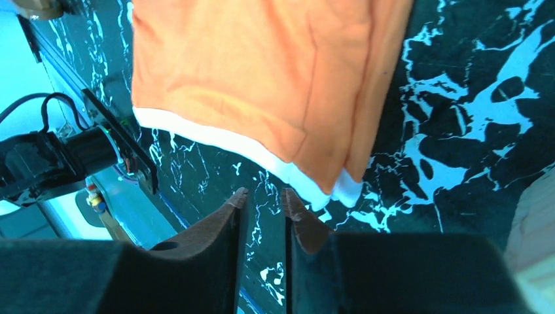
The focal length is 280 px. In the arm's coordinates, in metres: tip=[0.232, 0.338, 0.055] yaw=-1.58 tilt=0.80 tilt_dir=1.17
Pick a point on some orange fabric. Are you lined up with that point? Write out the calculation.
Orange fabric: at (268, 69)
Going straight down, the gripper lands at: (296, 170)
Gap right in the image ≈ -0.021 m
Gap up in the image ≈ 0.056 m
Image right, in the arm's axes = (cos(yaw), sin(yaw)) = (cos(-1.58), sin(-1.58)) = (-0.009, -1.000)
Image up, in the arm's axes = (-sin(yaw), cos(yaw)) = (1.000, -0.009)
Move = gap right × image right + gap up × image up = -0.021 × (-0.009, -1.000) + 0.056 × (1.000, -0.009) = (0.056, 0.020) m
New position = tip + move = (0.232, 0.338) + (0.056, 0.020) = (0.288, 0.358) m
Distance to move = √(0.056² + 0.020²) = 0.059 m
Lined up (within 0.02 m)? 0.059 ≥ 0.02, so no
